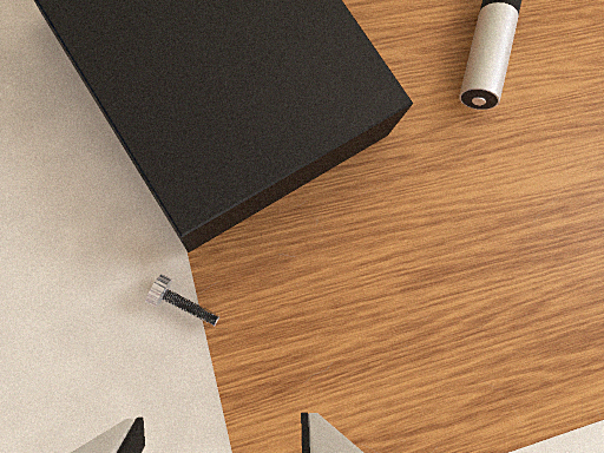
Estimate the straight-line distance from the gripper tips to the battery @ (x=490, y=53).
Looks like 23.5 cm.
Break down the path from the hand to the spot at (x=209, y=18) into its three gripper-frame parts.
2.0 cm to the left, 12.3 cm up and 12.8 cm forward in the hand's frame.
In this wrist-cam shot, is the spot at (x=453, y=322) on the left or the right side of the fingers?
Right!
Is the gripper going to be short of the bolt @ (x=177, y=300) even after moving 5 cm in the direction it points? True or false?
True.
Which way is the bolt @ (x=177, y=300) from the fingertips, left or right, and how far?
From here, 3.5 cm to the left.
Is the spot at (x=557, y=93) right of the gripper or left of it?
Right.
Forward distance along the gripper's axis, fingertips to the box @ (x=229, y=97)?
Approx. 11.6 cm.
